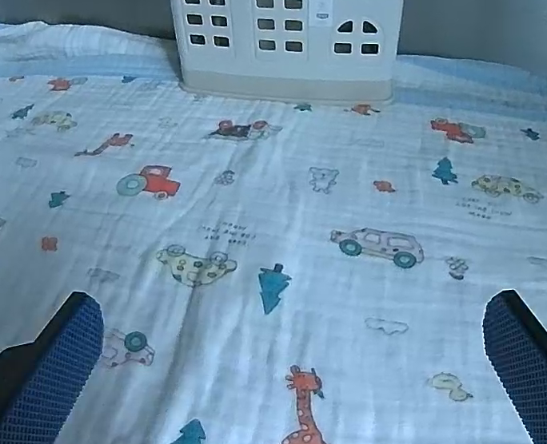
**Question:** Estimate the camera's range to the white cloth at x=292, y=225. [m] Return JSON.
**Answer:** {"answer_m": 0.304}

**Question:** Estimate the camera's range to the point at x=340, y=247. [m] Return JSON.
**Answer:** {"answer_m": 0.291}

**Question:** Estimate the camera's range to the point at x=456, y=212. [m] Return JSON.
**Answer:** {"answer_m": 0.308}

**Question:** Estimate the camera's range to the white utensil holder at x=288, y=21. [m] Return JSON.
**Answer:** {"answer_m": 0.361}

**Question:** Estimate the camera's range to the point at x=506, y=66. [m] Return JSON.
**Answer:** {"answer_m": 0.437}

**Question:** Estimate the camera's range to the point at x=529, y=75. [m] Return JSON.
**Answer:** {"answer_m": 0.433}

